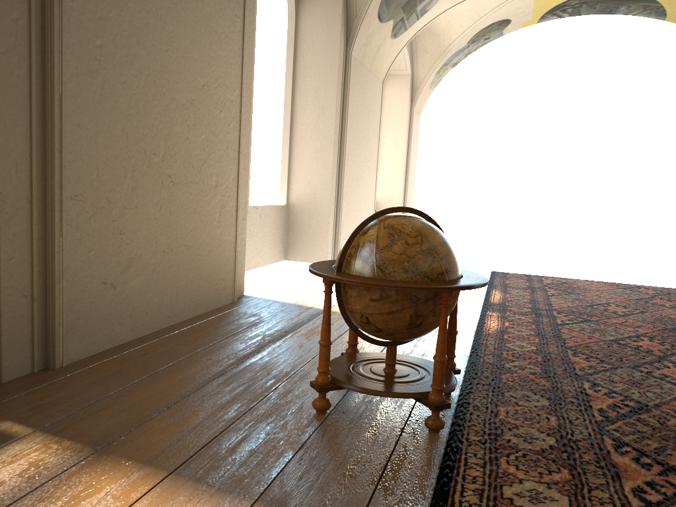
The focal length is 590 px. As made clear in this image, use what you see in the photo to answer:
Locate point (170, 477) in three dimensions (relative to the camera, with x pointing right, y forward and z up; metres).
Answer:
(-0.87, 3.05, -1.11)

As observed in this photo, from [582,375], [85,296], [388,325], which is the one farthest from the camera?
[582,375]

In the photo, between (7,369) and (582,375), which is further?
(582,375)

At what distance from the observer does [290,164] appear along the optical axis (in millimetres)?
11727

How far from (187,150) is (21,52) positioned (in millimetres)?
2168

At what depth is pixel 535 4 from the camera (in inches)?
676

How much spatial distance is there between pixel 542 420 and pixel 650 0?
17.2 metres

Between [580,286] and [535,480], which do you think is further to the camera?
[580,286]

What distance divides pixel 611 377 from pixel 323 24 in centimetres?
870

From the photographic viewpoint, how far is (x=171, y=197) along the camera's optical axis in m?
5.95

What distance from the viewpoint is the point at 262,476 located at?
3120 mm

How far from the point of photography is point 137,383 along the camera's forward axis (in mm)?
4388

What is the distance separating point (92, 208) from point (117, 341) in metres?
1.27

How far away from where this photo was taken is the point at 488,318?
7.38 metres

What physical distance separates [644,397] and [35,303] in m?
4.83

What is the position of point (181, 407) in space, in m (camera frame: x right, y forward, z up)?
(-1.06, 3.99, -0.97)

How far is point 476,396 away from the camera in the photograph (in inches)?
177

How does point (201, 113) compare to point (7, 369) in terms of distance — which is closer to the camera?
point (7, 369)

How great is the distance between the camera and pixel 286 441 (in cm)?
357

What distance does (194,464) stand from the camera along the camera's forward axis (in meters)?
3.21

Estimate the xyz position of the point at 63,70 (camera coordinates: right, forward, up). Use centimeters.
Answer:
(-205, 438, 146)

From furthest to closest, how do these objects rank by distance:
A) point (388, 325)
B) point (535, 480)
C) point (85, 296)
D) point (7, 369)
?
point (85, 296) > point (7, 369) > point (388, 325) > point (535, 480)

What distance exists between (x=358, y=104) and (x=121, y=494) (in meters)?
10.8
